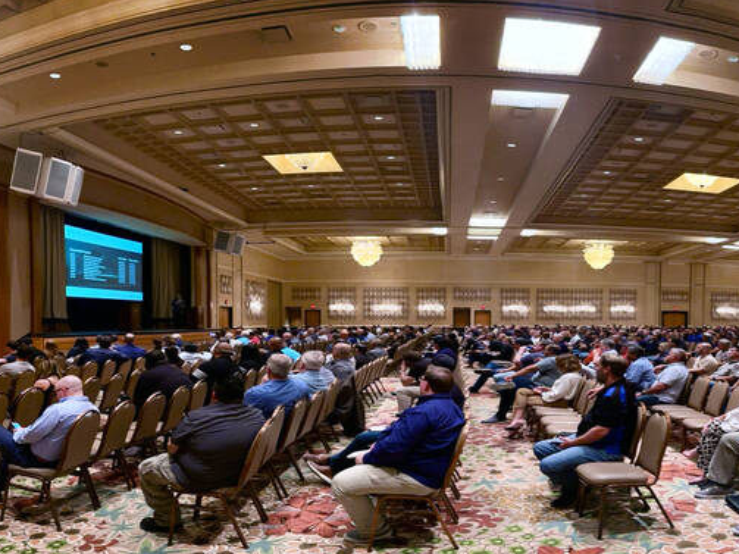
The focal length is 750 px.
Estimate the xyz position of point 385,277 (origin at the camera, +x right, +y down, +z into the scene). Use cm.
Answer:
(92, 0, 3401)

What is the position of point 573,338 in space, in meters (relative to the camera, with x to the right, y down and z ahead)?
(4.85, 1.47, 17.28)

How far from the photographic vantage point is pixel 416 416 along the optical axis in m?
4.98

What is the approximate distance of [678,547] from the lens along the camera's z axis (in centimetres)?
465

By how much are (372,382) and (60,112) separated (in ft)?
19.8

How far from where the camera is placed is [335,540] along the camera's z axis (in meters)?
5.26

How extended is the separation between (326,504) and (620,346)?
6770 millimetres

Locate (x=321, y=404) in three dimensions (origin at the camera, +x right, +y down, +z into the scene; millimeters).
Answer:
(-388, 1191, 7327)

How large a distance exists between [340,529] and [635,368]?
4.92m

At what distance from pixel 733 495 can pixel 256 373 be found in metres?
5.93

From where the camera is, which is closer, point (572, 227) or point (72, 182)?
point (72, 182)

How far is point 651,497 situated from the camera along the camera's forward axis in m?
5.55

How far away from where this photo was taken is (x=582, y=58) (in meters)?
8.55

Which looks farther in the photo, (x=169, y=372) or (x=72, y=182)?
(x=72, y=182)

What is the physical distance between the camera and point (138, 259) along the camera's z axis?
71.6 feet

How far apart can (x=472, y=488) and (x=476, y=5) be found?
15.2 ft

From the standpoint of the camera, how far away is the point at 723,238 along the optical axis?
2324cm

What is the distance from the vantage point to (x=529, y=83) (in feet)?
30.6

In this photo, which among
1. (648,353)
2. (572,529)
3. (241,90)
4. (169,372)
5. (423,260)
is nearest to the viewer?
(572,529)

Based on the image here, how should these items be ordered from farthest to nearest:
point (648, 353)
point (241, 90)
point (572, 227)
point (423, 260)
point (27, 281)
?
point (423, 260)
point (572, 227)
point (27, 281)
point (648, 353)
point (241, 90)

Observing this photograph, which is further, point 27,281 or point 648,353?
point 27,281

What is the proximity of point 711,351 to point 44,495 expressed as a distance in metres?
9.67

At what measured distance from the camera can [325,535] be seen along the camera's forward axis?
211 inches
